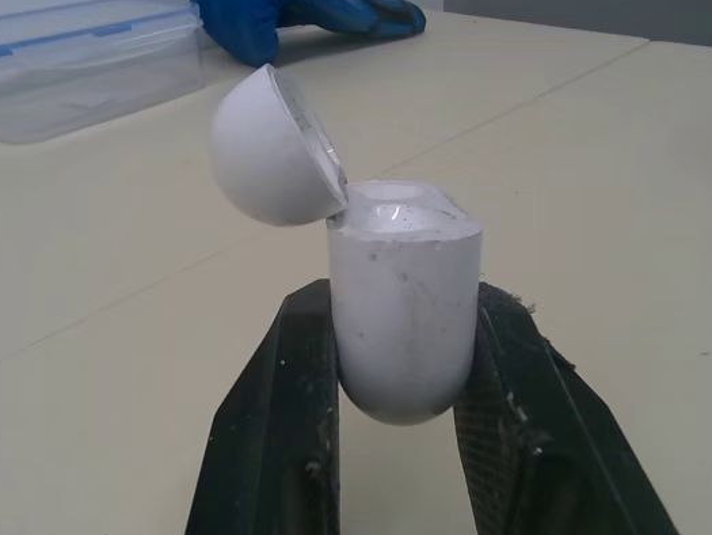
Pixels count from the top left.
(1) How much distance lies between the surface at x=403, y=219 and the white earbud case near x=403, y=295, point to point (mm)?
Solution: 10 mm
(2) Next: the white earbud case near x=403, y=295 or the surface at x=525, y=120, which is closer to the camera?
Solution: the white earbud case near x=403, y=295
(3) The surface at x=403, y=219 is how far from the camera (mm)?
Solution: 70 mm
